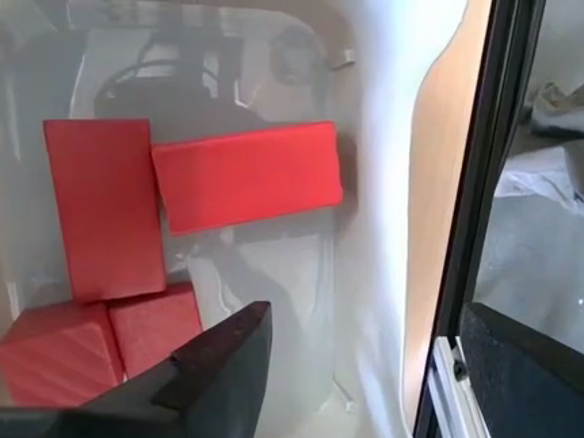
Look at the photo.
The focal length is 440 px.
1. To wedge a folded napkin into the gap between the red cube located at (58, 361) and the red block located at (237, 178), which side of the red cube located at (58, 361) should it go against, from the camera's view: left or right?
right
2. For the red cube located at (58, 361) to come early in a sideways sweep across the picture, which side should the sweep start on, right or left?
left
